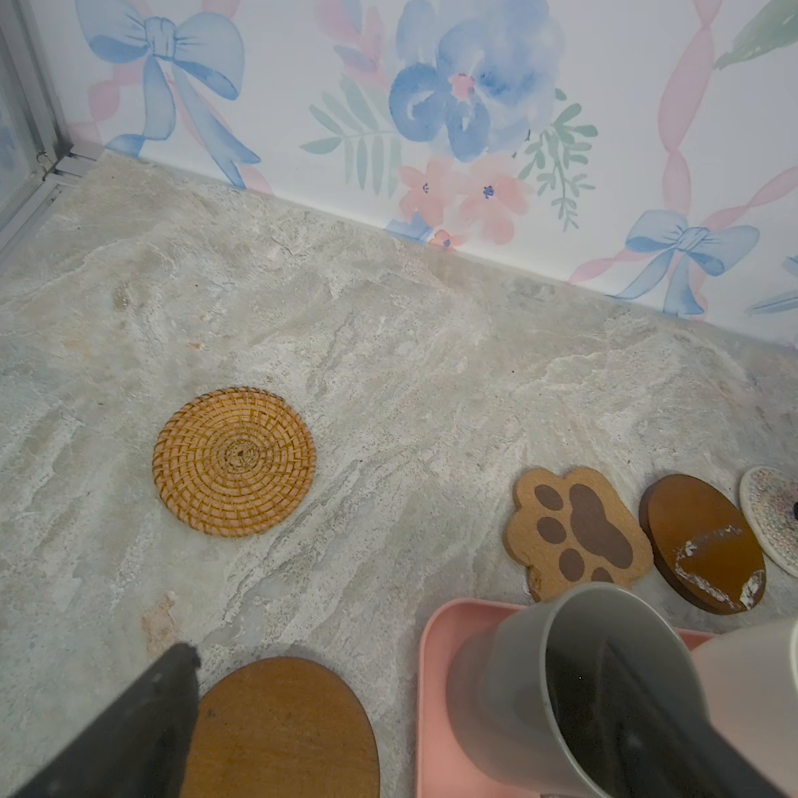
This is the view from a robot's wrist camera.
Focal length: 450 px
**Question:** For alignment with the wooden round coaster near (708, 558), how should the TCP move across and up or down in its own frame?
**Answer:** Go 0.252 m to the right and 0.173 m down.

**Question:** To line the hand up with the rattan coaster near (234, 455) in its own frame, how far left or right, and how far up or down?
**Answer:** In gripper coordinates, pointing the fingers straight at the rattan coaster near (234, 455) calls for a shift of 0.108 m to the left and 0.079 m down.

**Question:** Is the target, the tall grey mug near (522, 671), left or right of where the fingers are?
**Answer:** Should be right.

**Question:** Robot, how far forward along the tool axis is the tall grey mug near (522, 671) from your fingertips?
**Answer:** About 0.062 m.

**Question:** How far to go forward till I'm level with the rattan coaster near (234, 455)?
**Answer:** 0.197 m along the approach axis.

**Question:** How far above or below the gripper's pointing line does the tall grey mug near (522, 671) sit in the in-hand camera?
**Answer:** Just 0.096 m down.

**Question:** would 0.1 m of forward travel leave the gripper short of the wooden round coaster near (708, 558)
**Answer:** yes

